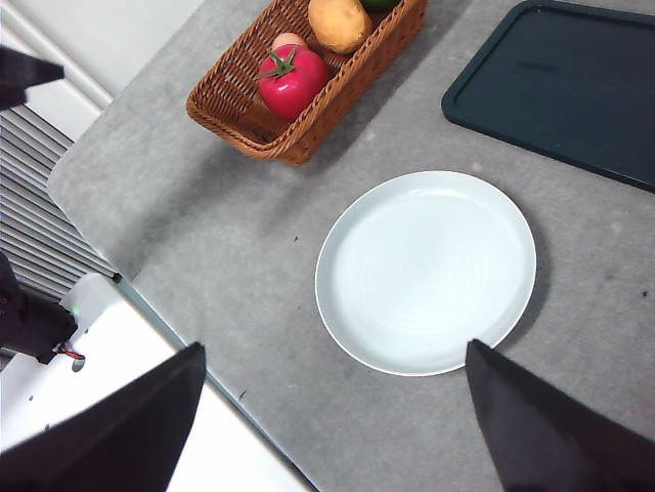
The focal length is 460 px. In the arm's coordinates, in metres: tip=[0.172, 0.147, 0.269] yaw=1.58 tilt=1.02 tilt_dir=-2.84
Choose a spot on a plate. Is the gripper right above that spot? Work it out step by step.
Plate: pixel (426, 267)
Spot straight below the gripper: (492, 473)
Offset right in the image ≈ -0.025 m
Offset up in the image ≈ 0.160 m
Image right, in the arm's axes = (cos(yaw), sin(yaw)) = (cos(1.58), sin(1.58)) = (-0.009, 1.000)
Image up, in the arm's axes = (-sin(yaw), cos(yaw)) = (-1.000, -0.009)
Move = offset right * image right + offset up * image up = -0.025 * (-0.009, 1.000) + 0.160 * (-1.000, -0.009) = (-0.160, -0.026) m
Target = tip + move = (0.172, 0.147) + (-0.160, -0.026) = (0.012, 0.121) m
Distance to move = sqrt((-0.160)^2 + (-0.026)^2) = 0.162 m
Lined up (within 0.02 m)? 0.162 >= 0.02, so no
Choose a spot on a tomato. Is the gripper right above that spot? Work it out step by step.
Tomato: pixel (292, 72)
Spot straight below the gripper: (492, 473)
Offset right in the image ≈ -0.122 m
Offset up in the image ≈ 0.375 m
Image right, in the arm's axes = (cos(yaw), sin(yaw)) = (cos(1.58), sin(1.58)) = (-0.009, 1.000)
Image up, in the arm's axes = (-sin(yaw), cos(yaw)) = (-1.000, -0.009)
Move = offset right * image right + offset up * image up = -0.122 * (-0.009, 1.000) + 0.375 * (-1.000, -0.009) = (-0.374, -0.125) m
Target = tip + move = (0.172, 0.147) + (-0.374, -0.125) = (-0.202, 0.022) m
Distance to move = sqrt((-0.374)^2 + (-0.125)^2) = 0.394 m
Lined up (within 0.02 m)? 0.394 >= 0.02, so no
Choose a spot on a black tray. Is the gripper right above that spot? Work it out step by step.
Black tray: pixel (558, 84)
Spot straight below the gripper: (492, 473)
Offset right in the image ≈ 0.118 m
Offset up in the image ≈ 0.315 m
Image right, in the arm's axes = (cos(yaw), sin(yaw)) = (cos(1.58), sin(1.58)) = (-0.009, 1.000)
Image up, in the arm's axes = (-sin(yaw), cos(yaw)) = (-1.000, -0.009)
Move = offset right * image right + offset up * image up = 0.118 * (-0.009, 1.000) + 0.315 * (-1.000, -0.009) = (-0.316, 0.115) m
Target = tip + move = (0.172, 0.147) + (-0.316, 0.115) = (-0.144, 0.262) m
Distance to move = sqrt((-0.316)^2 + 0.115^2) = 0.336 m
Lined up (within 0.02 m)? 0.336 >= 0.02, so no
